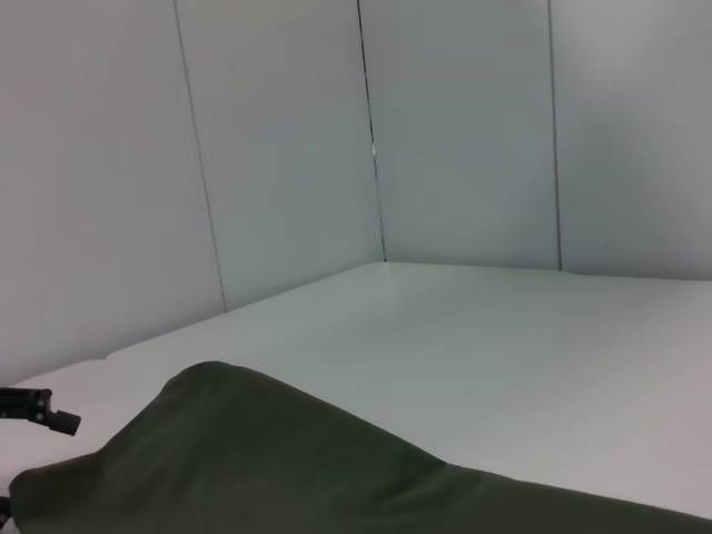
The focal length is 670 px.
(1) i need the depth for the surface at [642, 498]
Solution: 17.4 inches
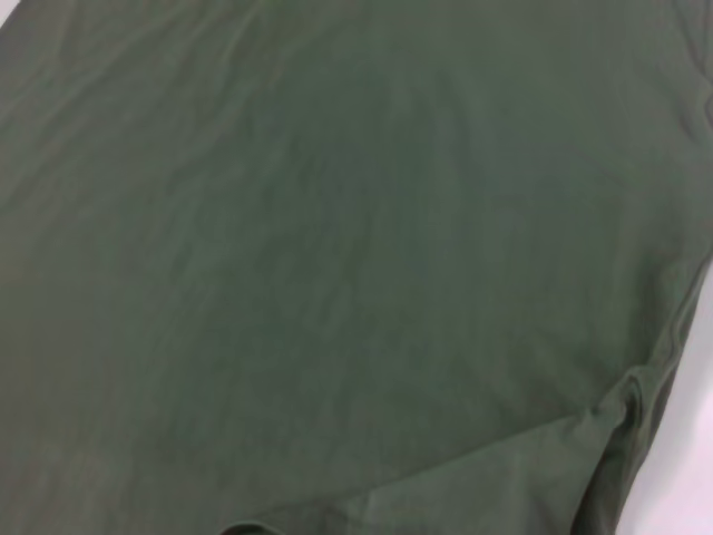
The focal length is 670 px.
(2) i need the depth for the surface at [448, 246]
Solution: 12.2 inches
